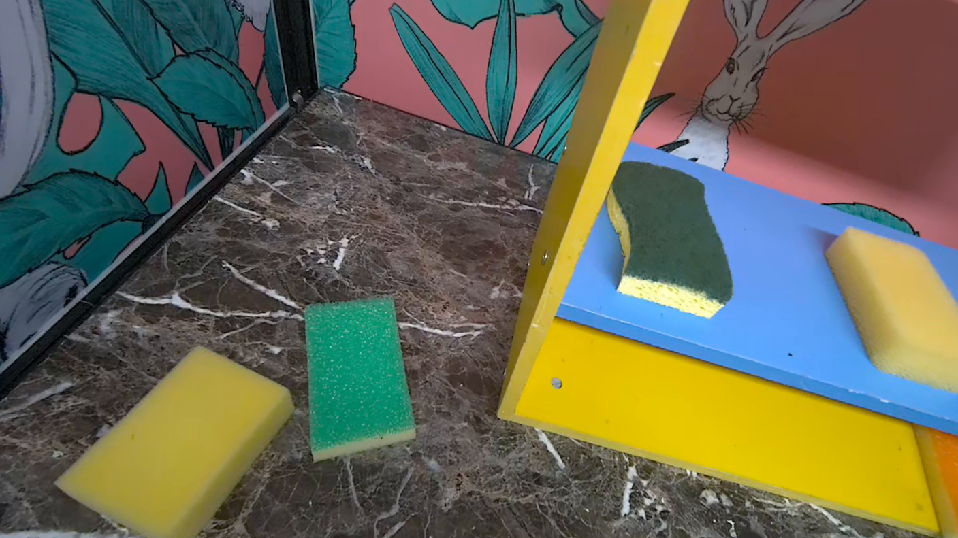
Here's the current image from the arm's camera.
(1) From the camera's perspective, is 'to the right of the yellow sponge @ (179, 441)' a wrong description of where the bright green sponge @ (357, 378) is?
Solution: no
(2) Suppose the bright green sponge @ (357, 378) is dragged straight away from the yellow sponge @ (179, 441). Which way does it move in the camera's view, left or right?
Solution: right
